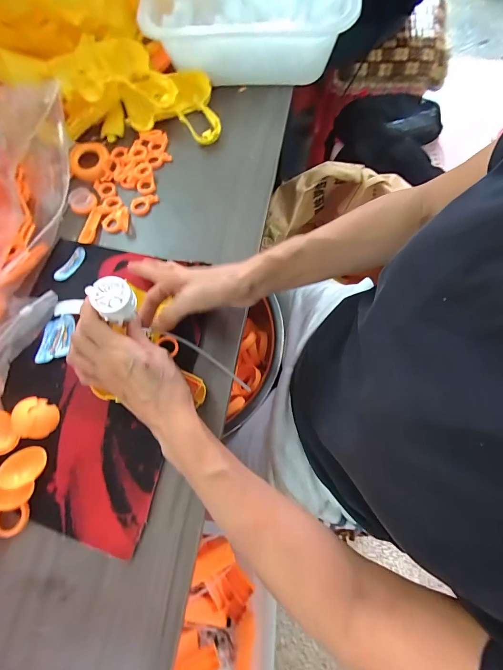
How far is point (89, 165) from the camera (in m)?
0.435
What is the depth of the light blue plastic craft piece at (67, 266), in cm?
40.1
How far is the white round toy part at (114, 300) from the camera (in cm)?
28.3
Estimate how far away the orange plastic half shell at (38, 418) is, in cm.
33.1
